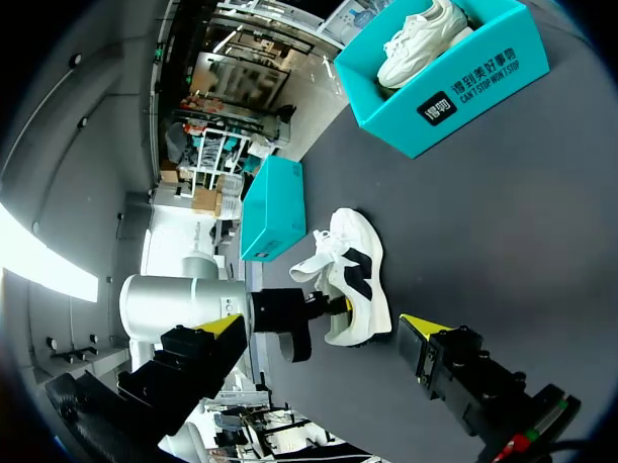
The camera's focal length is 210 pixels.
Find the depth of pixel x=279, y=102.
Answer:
It's about 4281 mm away.
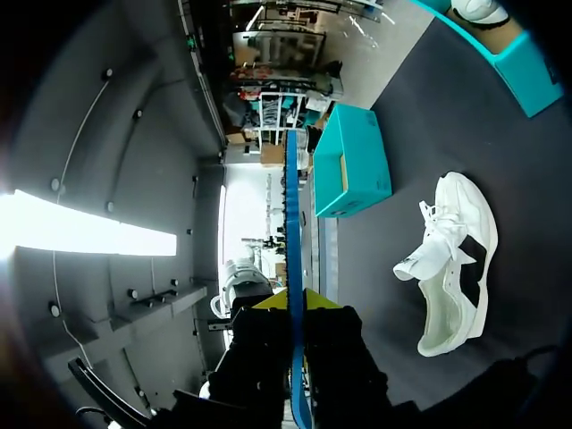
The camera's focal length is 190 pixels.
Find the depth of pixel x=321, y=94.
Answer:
It's about 2706 mm away.
